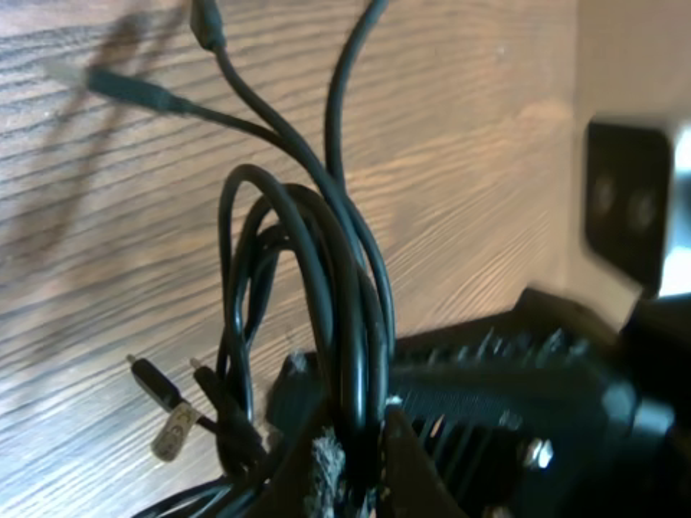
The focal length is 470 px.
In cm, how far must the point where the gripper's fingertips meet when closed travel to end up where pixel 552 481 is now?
5.3

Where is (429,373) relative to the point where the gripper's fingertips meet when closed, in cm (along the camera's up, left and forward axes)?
(0.7, -1.7, 1.5)

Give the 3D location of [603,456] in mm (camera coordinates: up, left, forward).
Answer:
(-46, -60, 105)

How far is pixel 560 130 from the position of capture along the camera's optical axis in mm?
714

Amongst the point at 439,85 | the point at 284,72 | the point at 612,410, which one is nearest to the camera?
the point at 612,410

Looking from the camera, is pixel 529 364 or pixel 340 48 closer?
pixel 529 364

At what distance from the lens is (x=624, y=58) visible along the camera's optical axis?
0.69 m

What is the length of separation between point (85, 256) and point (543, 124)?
617 mm

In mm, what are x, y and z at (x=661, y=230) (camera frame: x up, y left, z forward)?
(7, -74, 105)

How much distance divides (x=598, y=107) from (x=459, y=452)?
0.78 metres

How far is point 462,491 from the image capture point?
0.12 metres

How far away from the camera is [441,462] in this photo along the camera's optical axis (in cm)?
12.2

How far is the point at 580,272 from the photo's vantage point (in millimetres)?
851

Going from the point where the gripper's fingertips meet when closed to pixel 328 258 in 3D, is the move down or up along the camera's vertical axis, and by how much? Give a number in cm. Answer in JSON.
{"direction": "up", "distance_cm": 3.4}

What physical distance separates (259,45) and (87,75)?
99 mm

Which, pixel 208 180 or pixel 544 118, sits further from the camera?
pixel 544 118

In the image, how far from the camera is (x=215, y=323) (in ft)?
0.88

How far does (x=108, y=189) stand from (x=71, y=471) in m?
0.13

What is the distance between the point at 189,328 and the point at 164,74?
0.13 metres

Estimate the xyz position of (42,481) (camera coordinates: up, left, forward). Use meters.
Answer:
(-0.098, 0.133, 0.211)

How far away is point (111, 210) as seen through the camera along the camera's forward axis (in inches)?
8.57

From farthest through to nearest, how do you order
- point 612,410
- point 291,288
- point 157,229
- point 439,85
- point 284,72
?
point 439,85
point 291,288
point 284,72
point 157,229
point 612,410

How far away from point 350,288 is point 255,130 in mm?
202

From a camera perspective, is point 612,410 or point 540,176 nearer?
point 612,410

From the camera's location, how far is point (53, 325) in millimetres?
206

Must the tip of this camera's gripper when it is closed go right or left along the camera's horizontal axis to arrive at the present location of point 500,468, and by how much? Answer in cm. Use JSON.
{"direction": "right", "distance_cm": 3.6}

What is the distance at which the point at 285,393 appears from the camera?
0.12 metres
